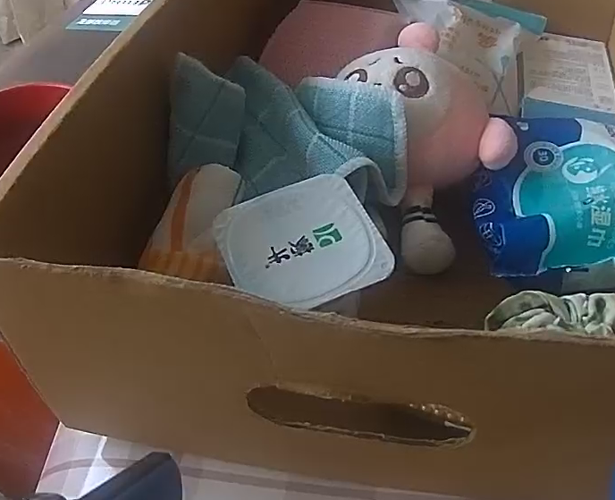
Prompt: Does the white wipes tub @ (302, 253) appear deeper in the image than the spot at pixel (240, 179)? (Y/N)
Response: N

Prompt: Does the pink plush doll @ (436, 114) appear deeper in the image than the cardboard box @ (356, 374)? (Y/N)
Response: Y

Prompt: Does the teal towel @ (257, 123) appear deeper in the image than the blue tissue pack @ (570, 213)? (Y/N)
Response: Y

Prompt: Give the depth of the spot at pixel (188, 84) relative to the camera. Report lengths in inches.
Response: around 13 inches

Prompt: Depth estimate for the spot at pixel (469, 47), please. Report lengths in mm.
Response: around 405 millimeters

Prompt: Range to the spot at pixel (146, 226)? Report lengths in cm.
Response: around 32 centimeters

